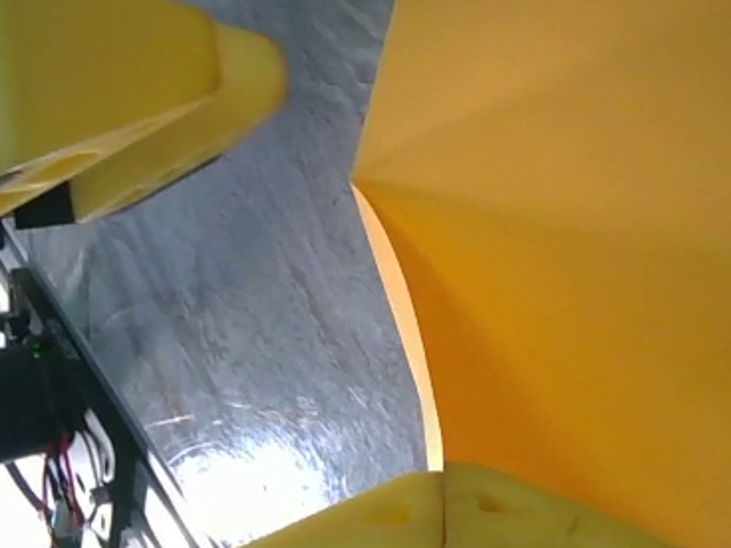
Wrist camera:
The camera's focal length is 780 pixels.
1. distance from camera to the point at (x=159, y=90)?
Looks like 12.4 centimetres.
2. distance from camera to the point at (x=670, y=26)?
Looks like 11.8 centimetres.
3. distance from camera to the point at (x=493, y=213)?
Looks like 14.6 centimetres.
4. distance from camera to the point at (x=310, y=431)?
Looks like 24.7 centimetres.
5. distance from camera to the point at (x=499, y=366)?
Looks like 14.9 centimetres.
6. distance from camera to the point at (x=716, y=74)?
Looks like 11.4 centimetres.
